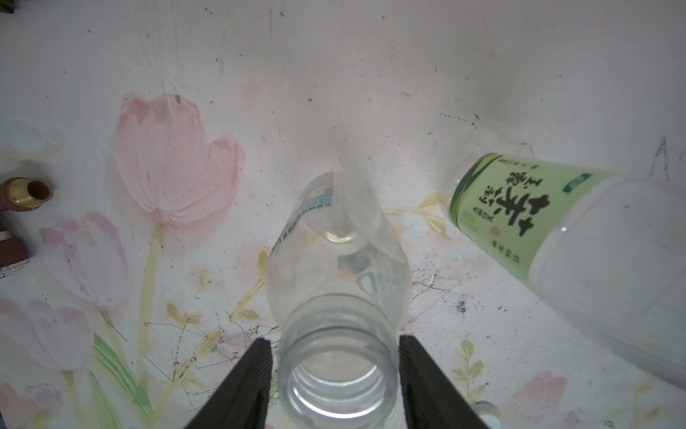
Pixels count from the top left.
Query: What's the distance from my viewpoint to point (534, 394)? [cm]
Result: Somewhere near 29.7 cm.
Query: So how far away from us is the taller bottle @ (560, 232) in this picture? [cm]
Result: About 10.6 cm from the camera.
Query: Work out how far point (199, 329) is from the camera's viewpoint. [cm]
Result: Around 26.5 cm.
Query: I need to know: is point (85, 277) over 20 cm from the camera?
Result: Yes.
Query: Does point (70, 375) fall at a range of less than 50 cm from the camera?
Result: Yes.
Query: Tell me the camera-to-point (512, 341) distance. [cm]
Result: Depth: 27.5 cm.
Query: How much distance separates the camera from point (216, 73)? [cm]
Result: Estimated at 19.3 cm.
